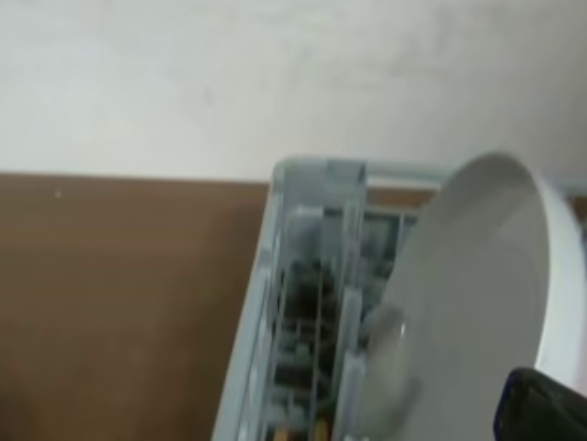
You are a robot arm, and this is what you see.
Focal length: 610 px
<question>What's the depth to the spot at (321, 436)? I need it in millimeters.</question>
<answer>362mm</answer>
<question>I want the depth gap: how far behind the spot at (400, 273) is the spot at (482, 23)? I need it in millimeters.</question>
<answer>217mm</answer>
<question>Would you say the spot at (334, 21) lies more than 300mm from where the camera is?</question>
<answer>yes</answer>
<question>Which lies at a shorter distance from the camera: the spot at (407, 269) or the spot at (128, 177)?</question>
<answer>the spot at (407, 269)</answer>
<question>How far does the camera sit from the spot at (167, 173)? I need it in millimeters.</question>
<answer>683mm</answer>
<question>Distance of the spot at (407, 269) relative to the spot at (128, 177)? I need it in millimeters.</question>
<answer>398mm</answer>
